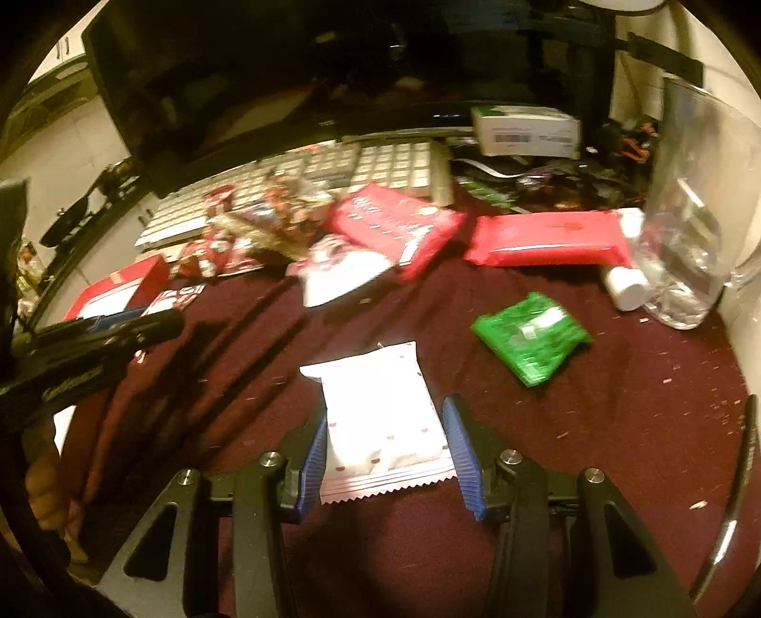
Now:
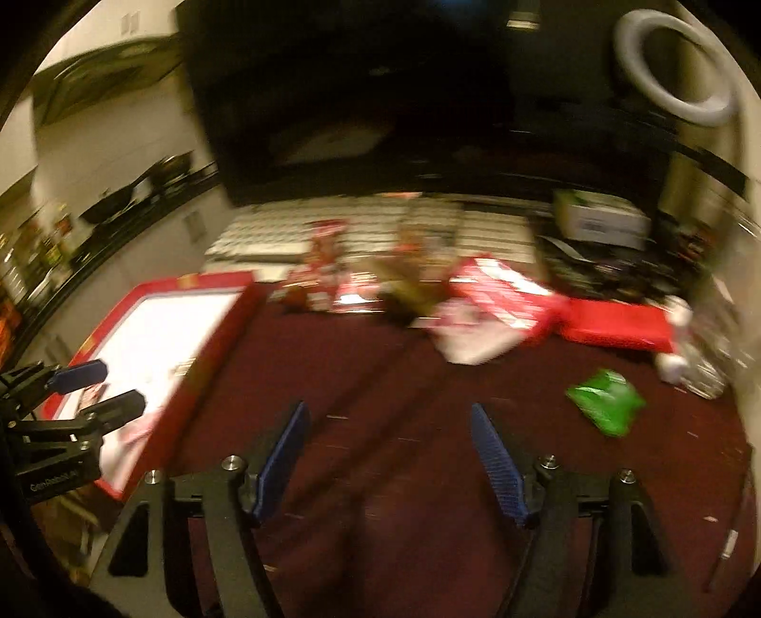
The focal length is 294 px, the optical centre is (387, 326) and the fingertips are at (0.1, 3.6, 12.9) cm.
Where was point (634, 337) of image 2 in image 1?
[564, 249]
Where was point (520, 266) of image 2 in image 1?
[418, 191]
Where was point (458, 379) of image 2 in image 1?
[318, 324]
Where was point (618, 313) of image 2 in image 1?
[543, 225]
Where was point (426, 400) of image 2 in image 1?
[278, 352]
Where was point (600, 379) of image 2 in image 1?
[520, 310]
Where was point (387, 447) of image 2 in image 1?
[232, 410]
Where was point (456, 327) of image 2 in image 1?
[319, 266]
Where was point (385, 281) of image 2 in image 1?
[245, 233]
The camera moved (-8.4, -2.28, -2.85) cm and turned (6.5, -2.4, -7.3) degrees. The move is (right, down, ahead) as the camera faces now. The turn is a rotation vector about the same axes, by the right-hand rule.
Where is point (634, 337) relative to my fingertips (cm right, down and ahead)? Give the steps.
In image 1: (564, 249)
Lens distortion: too large to triangulate
Depth ≈ 17.5 cm
Right of the camera ≈ 20.0 cm
Down from the camera ≈ 0.8 cm
Offset = (right, down, depth) − fingertips = (20.0, 0.8, 17.5) − (0.1, 3.6, 12.9) = (19.9, -2.8, 4.6) cm
Between the fingers? no
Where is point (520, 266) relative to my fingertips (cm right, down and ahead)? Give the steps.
In image 1: (418, 191)
Lens distortion: too large to triangulate
Depth ≈ 26.7 cm
Right of the camera ≈ 13.2 cm
Down from the camera ≈ -6.0 cm
Offset = (right, down, depth) − fingertips = (13.2, -6.0, 26.7) − (0.1, 3.6, 12.9) = (13.1, -9.6, 13.8) cm
Between the fingers? no
